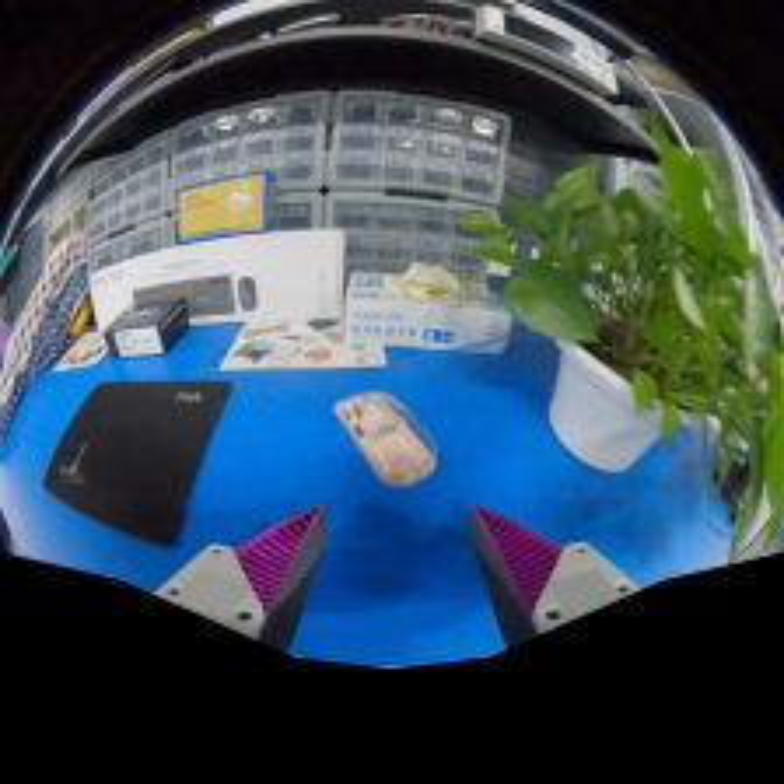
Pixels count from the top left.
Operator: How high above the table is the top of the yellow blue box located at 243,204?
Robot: ~226 millimeters
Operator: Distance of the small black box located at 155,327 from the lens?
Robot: ~326 millimeters
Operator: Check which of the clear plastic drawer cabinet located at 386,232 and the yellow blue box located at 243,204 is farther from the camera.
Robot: the clear plastic drawer cabinet
